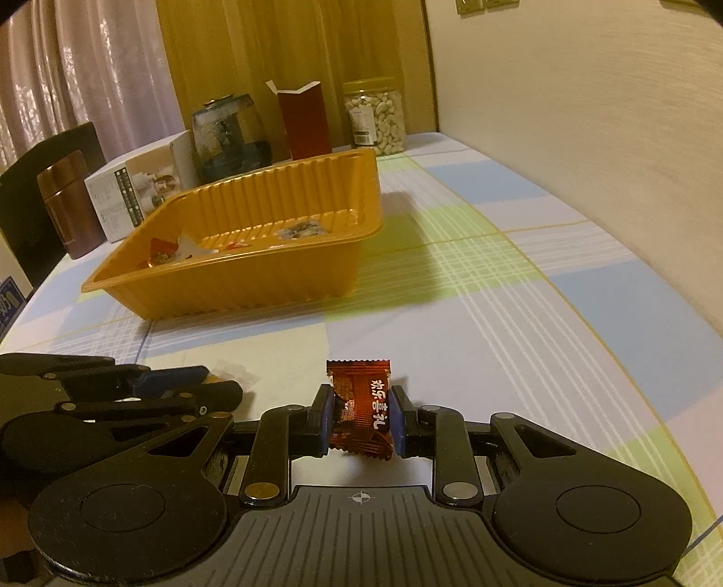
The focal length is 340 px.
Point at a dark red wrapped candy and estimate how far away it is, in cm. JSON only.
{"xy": [362, 407], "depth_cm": 14.3}
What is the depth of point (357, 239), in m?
0.201
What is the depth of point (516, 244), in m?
0.285
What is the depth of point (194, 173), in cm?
51.5
